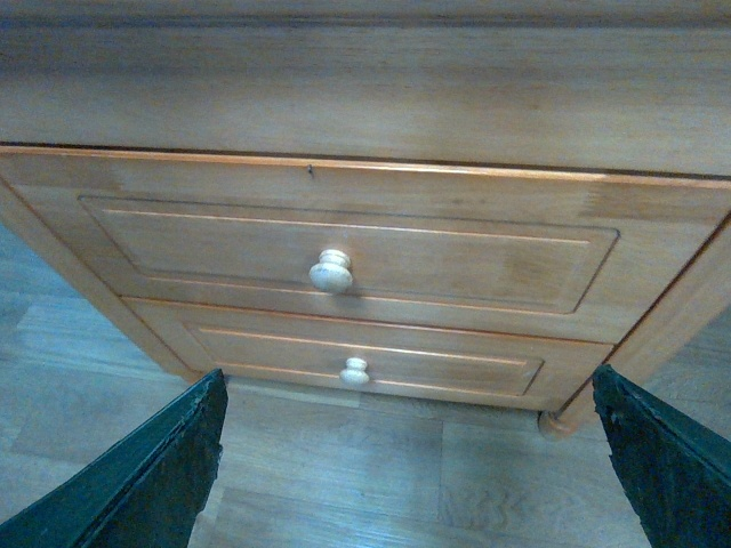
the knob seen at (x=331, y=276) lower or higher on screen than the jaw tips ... Higher
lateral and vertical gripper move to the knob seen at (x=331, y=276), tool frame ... Left by 28 mm; down by 56 mm
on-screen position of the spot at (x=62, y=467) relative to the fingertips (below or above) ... Below
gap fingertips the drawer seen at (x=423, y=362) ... 280 mm
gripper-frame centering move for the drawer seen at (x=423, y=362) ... Right by 38 mm; down by 177 mm
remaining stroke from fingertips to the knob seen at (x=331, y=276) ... 145 mm
